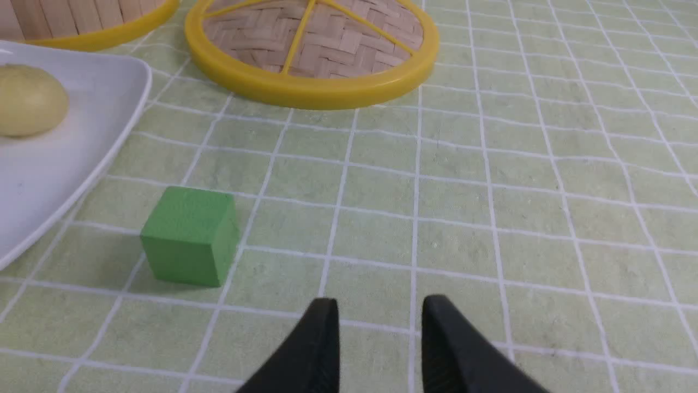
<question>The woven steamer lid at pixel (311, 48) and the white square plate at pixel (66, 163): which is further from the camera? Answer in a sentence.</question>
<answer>Between the white square plate at pixel (66, 163) and the woven steamer lid at pixel (311, 48), the one that lies farther from the camera is the woven steamer lid.</answer>
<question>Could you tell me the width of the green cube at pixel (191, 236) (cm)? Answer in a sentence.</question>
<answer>To fit around the green cube at pixel (191, 236), the fingers should spread 5.0 cm.</answer>
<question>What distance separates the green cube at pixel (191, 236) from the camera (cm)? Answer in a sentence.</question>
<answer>Looking through the camera, the green cube at pixel (191, 236) is about 23.0 cm away.</answer>
